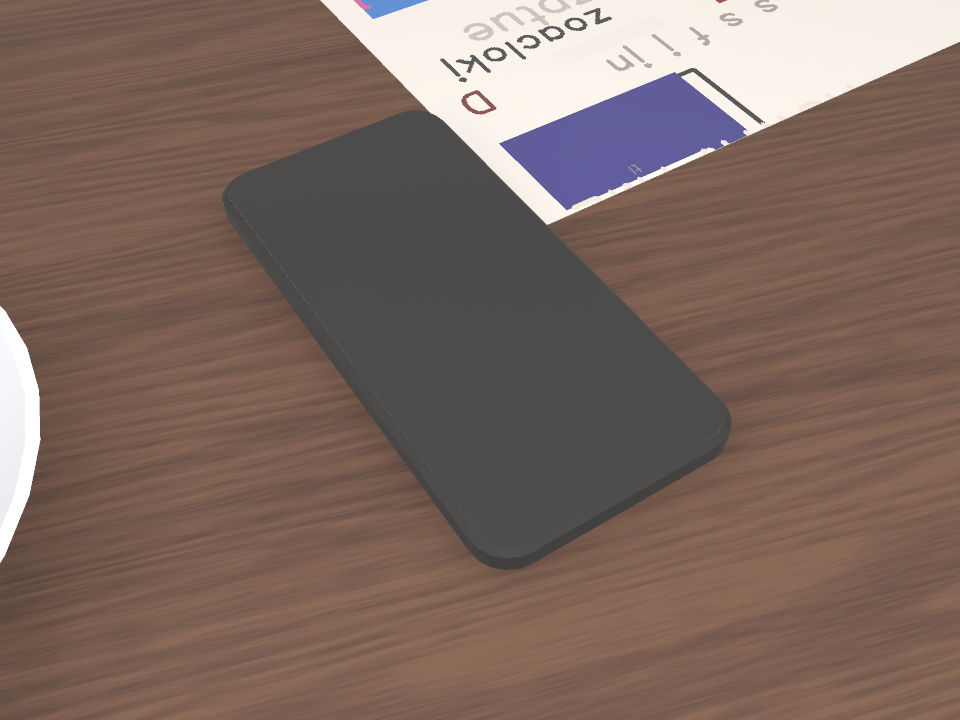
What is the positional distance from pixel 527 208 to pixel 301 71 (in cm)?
10.3

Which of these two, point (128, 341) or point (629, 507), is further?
point (128, 341)

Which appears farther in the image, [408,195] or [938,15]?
[938,15]

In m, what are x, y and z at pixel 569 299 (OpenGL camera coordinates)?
(0.023, 0.015, -0.281)

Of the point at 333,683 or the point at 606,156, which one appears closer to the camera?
the point at 333,683

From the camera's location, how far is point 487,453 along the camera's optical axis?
0.250 m

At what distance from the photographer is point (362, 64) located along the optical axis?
36.0 cm

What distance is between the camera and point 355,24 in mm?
375

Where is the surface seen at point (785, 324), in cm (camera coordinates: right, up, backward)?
(7.9, 0.9, -28.6)

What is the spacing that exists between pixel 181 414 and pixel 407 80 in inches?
5.60

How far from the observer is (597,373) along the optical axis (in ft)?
0.870

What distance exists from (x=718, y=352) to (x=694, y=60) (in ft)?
0.411

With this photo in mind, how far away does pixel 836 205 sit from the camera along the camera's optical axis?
316 mm

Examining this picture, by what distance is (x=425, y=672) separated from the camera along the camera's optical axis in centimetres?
22.5

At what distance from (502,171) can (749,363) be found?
95mm

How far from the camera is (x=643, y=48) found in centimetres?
36.5

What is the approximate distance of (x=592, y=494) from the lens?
24.3 cm
